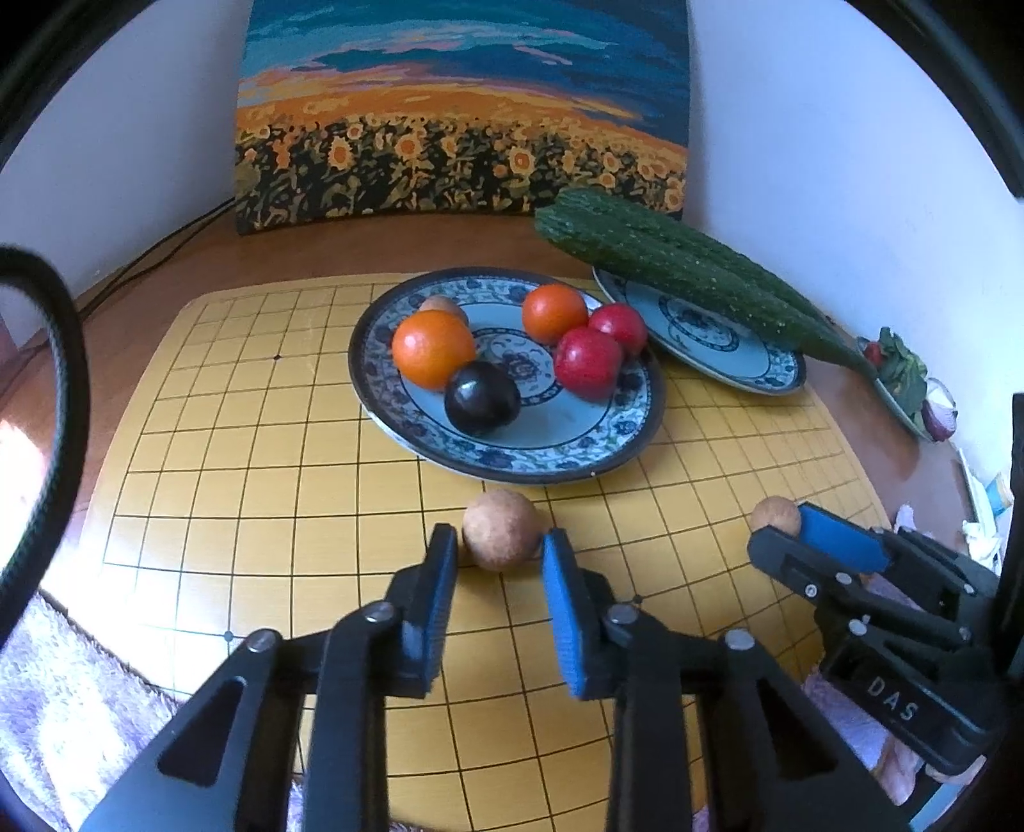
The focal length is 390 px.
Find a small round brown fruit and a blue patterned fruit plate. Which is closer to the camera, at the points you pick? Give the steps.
Small round brown fruit: at (503, 530), depth ≈ 11.2 cm
Blue patterned fruit plate: at (563, 437), depth ≈ 16.2 cm
Comparison: 11.2 < 16.2
Answer: small round brown fruit
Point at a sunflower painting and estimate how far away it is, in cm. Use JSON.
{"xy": [417, 105], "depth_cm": 25.6}
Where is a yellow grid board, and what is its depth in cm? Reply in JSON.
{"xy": [250, 501], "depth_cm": 12.7}
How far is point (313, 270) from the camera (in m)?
0.238
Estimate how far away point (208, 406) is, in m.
0.149
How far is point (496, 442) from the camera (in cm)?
15.5
